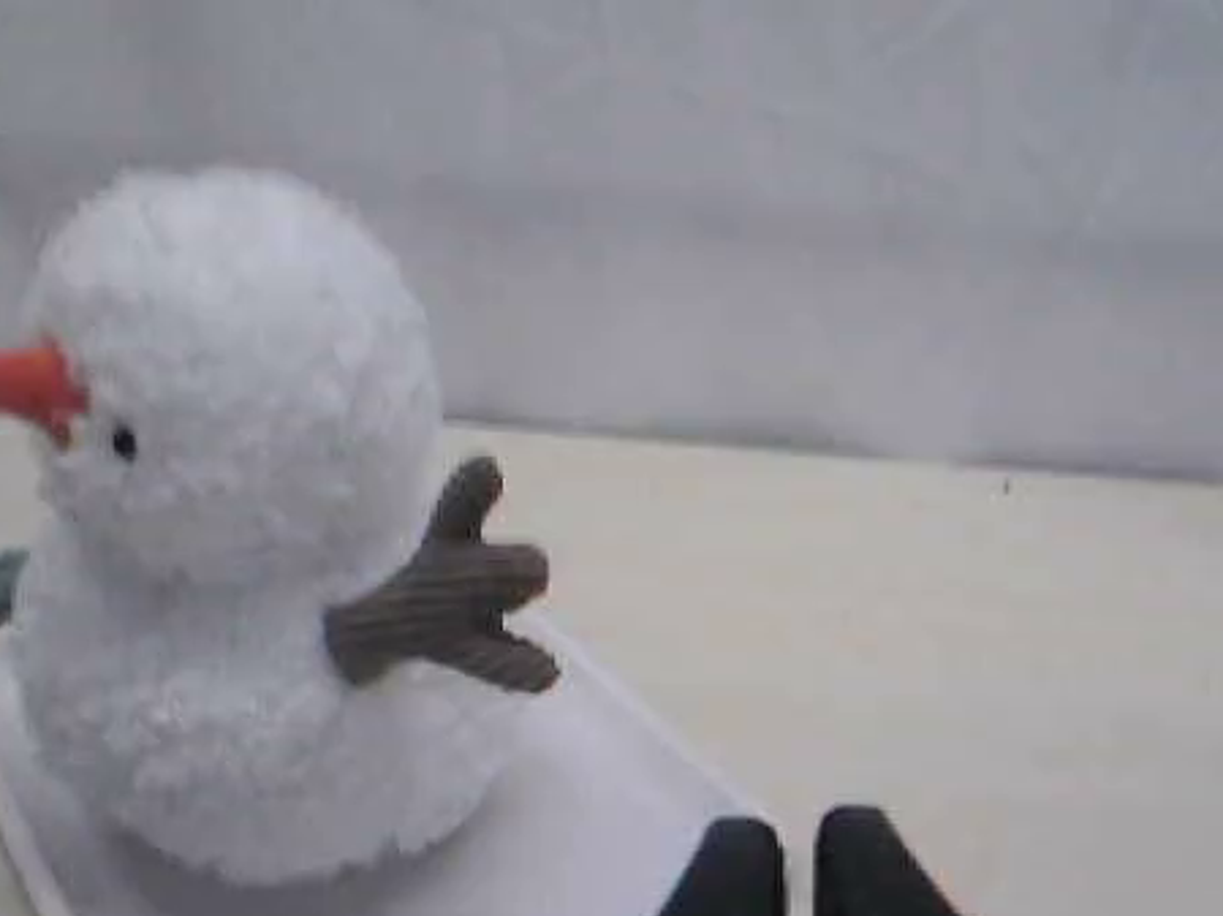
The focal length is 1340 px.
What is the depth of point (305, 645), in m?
0.334
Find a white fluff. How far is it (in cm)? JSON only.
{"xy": [232, 319], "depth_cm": 28.8}
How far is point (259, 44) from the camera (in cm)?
62.4
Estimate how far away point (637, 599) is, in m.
0.565
